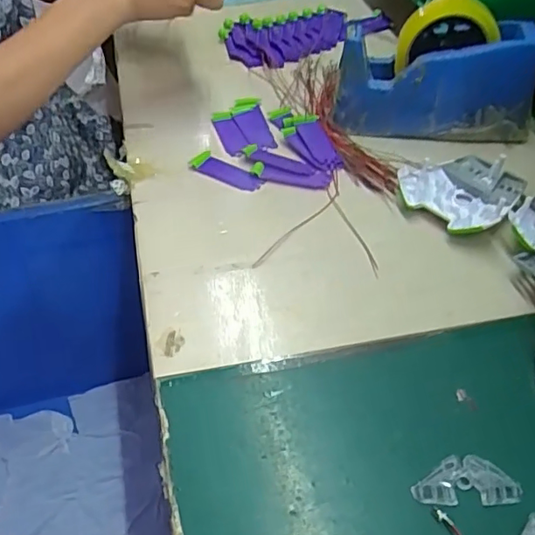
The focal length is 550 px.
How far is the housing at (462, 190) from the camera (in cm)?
52.0
